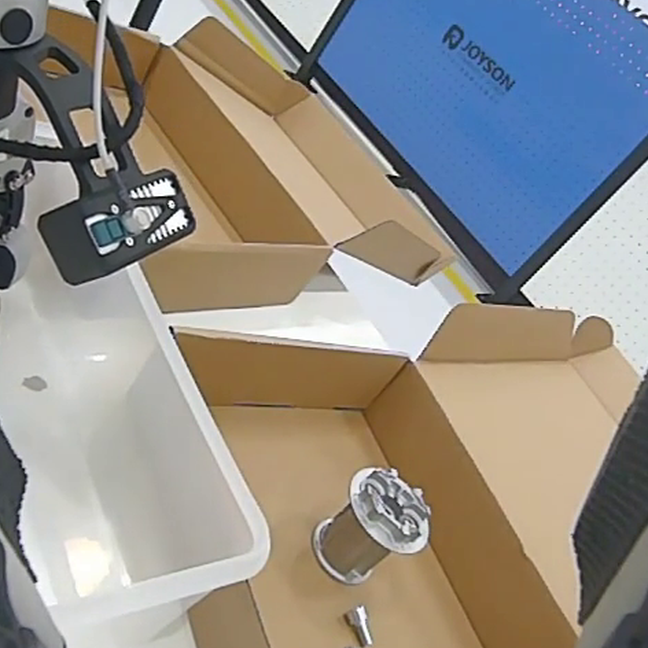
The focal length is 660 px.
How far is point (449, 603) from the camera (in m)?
0.417
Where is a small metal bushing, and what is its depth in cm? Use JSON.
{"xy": [386, 519], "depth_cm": 36.4}
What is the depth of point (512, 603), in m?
0.398
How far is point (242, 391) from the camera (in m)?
0.439
